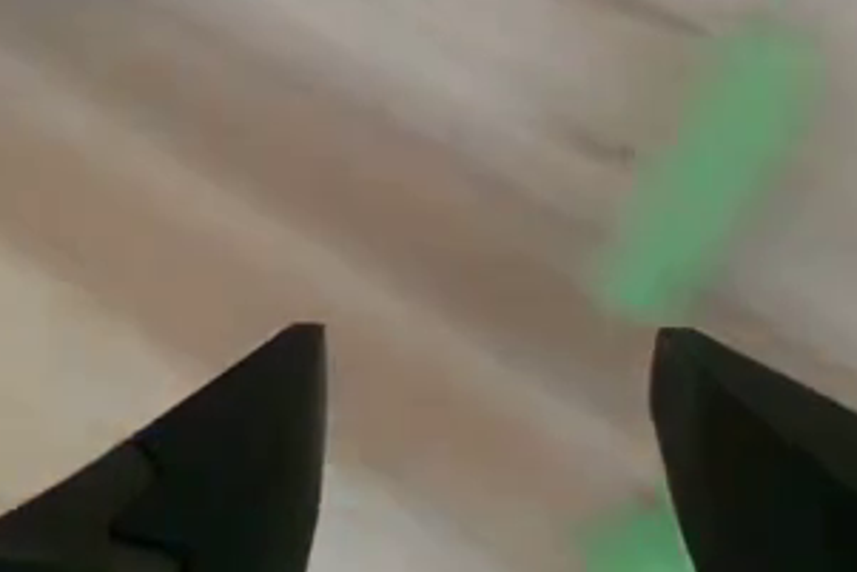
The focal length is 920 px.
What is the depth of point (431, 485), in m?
0.209
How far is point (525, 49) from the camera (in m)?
0.177
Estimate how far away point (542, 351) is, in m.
0.192
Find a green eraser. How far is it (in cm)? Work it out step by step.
Pixel: (704, 177)
Edge pixels: (632, 317), (787, 25)
Span in the image = √((787 - 632)² + (317 - 25)²) = 331 px
Actual span ≈ 6.2 cm
Distance from the camera = focal length · actual span / span in the image = 920 · 6.2 / 331 = 17.2 cm
